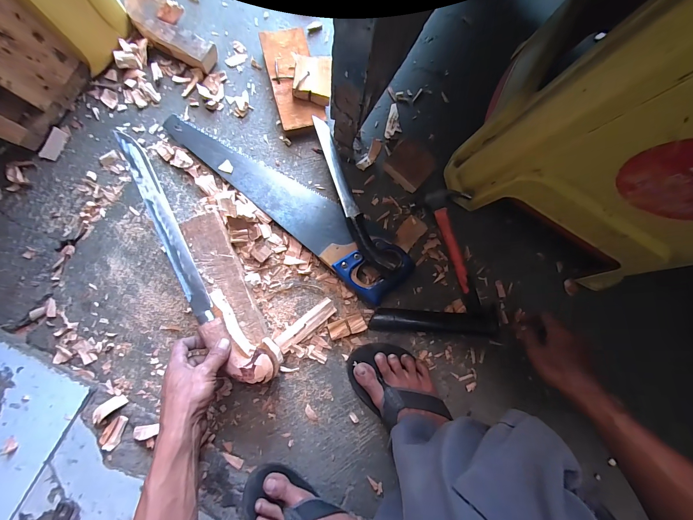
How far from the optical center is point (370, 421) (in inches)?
20.50

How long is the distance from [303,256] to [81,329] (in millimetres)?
383

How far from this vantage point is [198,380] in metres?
0.371

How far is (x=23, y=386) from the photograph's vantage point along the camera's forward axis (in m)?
0.476

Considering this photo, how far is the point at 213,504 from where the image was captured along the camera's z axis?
0.495m

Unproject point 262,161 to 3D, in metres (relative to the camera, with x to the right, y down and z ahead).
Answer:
(-0.149, -0.176, 0.535)

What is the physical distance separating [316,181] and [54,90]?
0.443m

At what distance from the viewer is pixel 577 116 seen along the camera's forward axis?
30.8 cm

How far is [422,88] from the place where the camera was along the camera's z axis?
558 millimetres

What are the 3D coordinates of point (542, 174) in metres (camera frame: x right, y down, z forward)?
(0.252, -0.109, 0.383)

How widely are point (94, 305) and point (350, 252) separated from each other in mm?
439

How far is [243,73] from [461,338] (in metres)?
0.616

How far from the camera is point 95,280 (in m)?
0.505

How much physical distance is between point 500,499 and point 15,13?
729mm

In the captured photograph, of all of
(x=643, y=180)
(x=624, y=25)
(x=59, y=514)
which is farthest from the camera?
(x=59, y=514)

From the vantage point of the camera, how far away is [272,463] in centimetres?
50.7

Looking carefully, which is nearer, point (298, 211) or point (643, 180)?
point (643, 180)

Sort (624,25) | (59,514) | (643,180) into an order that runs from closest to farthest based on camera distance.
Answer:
(624,25)
(643,180)
(59,514)

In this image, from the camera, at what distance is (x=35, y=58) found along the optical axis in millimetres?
443

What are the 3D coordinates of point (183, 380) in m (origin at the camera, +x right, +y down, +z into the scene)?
(-0.201, 0.149, 0.369)

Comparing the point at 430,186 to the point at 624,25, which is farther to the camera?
the point at 430,186

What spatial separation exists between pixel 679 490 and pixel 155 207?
2.309 ft
